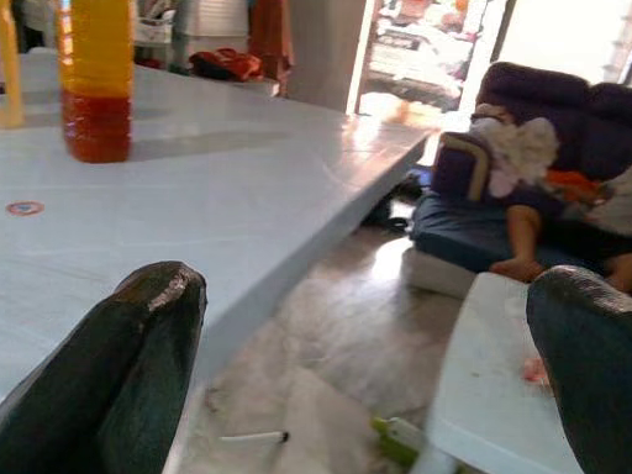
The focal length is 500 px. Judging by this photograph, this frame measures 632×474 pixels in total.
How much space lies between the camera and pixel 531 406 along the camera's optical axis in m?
0.648

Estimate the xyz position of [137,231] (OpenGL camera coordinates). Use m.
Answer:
(-0.125, 0.004, -0.354)

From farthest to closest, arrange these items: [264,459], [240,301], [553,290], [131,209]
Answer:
[264,459], [131,209], [240,301], [553,290]

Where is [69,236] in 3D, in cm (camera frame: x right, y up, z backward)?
(-16.3, 0.0, -33.3)

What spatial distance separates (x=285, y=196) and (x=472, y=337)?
466 millimetres

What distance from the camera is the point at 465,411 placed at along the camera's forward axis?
626 millimetres

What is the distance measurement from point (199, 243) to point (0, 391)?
0.165 m

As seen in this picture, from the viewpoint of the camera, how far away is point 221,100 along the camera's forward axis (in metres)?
0.803

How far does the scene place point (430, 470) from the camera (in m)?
0.645

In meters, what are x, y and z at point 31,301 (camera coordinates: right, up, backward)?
(-0.149, -0.034, -0.263)

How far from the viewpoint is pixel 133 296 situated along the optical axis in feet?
0.251

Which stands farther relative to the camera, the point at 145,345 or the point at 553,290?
the point at 553,290

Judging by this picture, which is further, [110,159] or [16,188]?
[110,159]

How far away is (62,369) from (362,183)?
485mm

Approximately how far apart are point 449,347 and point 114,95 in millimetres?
572

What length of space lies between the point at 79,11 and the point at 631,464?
0.462m

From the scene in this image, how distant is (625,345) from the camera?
7.1 centimetres

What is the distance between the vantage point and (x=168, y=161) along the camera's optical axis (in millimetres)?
498

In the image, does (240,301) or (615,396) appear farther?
(240,301)

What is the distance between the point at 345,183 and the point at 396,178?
0.501 ft

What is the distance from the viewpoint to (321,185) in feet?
1.666

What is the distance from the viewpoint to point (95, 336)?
66 mm

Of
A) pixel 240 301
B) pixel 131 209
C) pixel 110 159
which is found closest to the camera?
pixel 240 301
